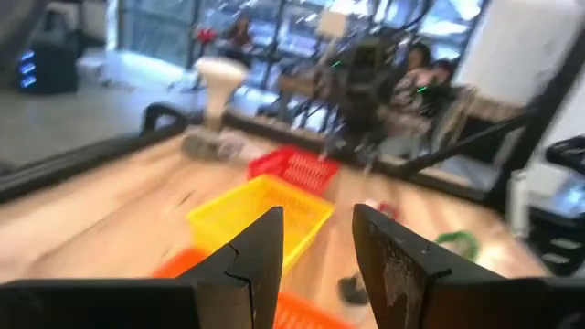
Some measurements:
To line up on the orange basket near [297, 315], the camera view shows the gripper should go down.
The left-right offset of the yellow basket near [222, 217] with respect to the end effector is 0.10 metres to the left.
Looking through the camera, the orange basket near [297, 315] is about 0.23 metres away.
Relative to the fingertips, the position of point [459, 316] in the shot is lower.
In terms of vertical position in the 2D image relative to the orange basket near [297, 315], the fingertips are further up.
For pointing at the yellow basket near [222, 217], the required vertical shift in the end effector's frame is down.
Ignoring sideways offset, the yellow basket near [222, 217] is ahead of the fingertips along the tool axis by 0.21 metres.
